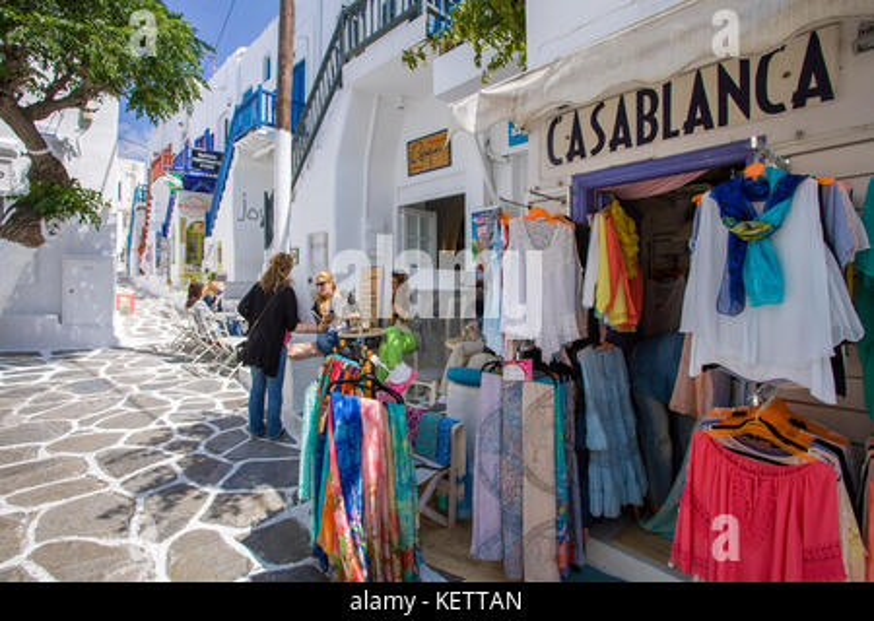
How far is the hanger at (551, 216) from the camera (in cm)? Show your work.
Opposite edges: (522, 216), (575, 224)
Real size ≈ 39.2 cm
Apparent size = sqrt((575 - 522)^2 + (224 - 216)^2) = 54 px
Focal length ≈ 430 px
Distance = focal length * real size / apparent size = 430 * 39.2 / 54 = 312.1 cm
